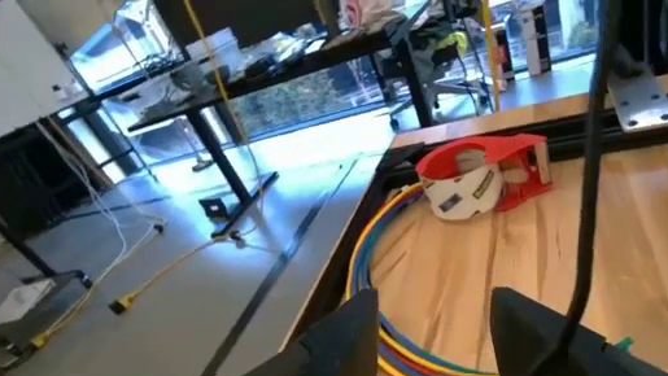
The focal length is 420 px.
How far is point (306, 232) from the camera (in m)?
2.319
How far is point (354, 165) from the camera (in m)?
2.834
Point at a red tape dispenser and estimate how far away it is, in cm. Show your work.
Pixel: (480, 175)
Edge pixels: (424, 187), (547, 160)
Size in the image = sqrt((547 - 424)**2 + (187 - 160)**2) = 126 px
Actual size ~ 12.8 cm
Distance from the camera = focal length * actual size / size in the image = 420 * 12.8 / 126 = 42.7 cm
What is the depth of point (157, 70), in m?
2.542
